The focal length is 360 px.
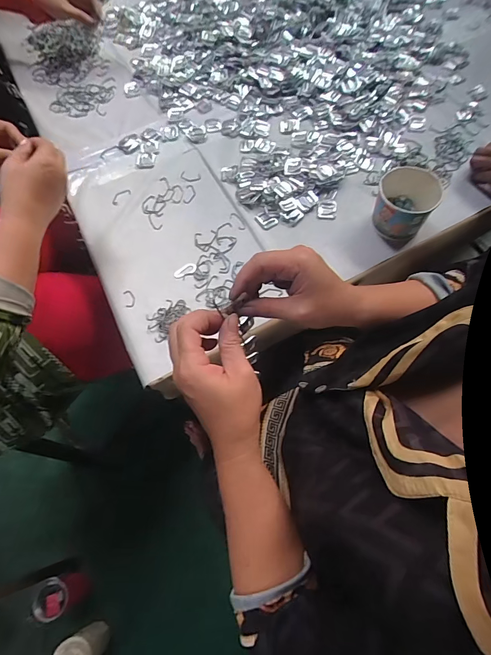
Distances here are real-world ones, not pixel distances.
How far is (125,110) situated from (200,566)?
4.822 feet

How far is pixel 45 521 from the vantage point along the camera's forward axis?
3.936 feet

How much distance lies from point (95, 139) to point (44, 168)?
0.322m

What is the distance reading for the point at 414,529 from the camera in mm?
184

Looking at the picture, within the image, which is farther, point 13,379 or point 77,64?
point 77,64

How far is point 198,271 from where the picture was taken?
590mm

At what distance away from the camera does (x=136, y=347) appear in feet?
1.793

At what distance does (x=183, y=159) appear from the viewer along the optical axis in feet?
2.281

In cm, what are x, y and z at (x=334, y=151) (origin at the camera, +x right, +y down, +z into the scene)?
(17.1, -33.6, 68.7)

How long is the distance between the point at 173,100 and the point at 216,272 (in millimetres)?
444

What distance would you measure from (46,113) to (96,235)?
375mm

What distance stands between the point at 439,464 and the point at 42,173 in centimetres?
52.7

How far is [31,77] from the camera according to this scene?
829 millimetres

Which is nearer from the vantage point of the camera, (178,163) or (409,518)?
(409,518)

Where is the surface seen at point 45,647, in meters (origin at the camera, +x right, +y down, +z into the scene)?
(-0.631, 1.008, 1.135)

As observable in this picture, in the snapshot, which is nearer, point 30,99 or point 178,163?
point 178,163

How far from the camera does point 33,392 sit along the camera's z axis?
2.029 feet

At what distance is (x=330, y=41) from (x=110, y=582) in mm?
1699

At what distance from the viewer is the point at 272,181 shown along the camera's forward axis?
0.642 meters

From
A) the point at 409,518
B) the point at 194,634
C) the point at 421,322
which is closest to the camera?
the point at 409,518

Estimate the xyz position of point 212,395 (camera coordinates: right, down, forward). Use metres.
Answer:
(-0.026, 0.054, 0.287)

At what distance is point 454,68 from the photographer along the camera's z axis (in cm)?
82.0

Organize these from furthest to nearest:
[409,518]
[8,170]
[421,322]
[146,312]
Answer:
[146,312]
[8,170]
[421,322]
[409,518]
